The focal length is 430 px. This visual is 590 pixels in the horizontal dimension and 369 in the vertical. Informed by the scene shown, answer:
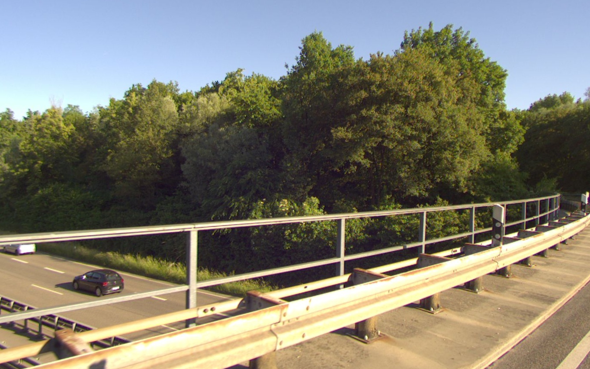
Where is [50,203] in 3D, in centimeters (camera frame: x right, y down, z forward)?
(-2902, 213, 4895)

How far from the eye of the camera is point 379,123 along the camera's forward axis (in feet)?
94.0

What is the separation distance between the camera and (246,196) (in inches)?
1287

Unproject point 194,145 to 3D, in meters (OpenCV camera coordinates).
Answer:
(-9.29, -3.44, 38.96)

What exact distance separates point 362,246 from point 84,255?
25.7 meters

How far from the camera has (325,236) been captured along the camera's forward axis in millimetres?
29460

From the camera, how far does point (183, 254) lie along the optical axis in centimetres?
3637

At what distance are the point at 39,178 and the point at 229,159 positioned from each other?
110 feet

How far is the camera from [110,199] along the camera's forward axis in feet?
162

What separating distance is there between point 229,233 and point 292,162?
7.29 metres

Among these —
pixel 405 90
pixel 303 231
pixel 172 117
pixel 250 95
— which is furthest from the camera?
pixel 172 117

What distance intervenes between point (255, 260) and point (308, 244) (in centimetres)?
479

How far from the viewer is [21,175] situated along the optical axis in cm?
6047

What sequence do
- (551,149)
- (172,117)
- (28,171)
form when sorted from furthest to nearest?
(551,149) → (28,171) → (172,117)

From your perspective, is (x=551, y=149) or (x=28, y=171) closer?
(x=28, y=171)

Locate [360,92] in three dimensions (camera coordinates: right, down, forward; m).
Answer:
(4.34, -5.88, 28.85)

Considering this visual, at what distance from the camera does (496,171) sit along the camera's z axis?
35621mm

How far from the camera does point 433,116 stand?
97.9 feet

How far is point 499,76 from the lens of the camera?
119ft

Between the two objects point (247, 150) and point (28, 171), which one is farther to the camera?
point (28, 171)

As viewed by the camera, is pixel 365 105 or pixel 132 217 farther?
pixel 132 217

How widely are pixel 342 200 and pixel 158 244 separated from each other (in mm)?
17171

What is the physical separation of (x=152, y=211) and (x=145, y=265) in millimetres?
8305
